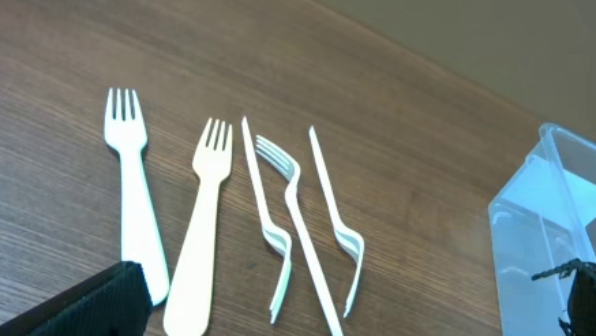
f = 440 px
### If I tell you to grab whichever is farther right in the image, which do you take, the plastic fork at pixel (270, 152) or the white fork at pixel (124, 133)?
the plastic fork

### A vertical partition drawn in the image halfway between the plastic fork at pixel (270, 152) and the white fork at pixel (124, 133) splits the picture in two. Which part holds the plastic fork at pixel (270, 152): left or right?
right

